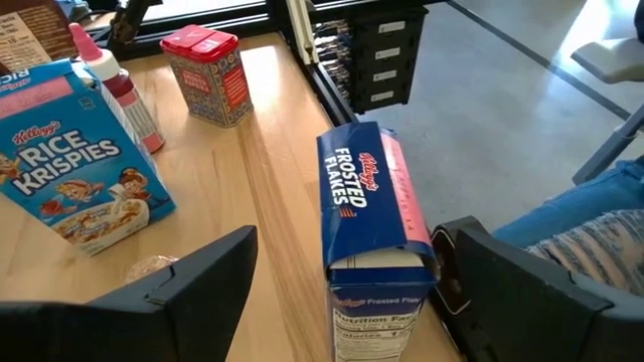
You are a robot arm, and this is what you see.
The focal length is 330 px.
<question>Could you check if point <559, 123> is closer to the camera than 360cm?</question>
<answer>Yes.</answer>
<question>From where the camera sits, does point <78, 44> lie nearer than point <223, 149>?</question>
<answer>Yes.</answer>
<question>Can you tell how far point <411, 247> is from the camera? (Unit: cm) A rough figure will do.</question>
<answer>11cm.</answer>
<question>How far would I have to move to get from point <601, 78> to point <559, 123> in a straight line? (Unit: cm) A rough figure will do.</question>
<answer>126cm.</answer>
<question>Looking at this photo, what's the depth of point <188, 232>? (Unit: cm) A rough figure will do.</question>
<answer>26cm.</answer>
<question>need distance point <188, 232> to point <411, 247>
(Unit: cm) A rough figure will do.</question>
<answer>21cm.</answer>
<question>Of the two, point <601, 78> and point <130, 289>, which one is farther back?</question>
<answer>Point <601, 78>.</answer>
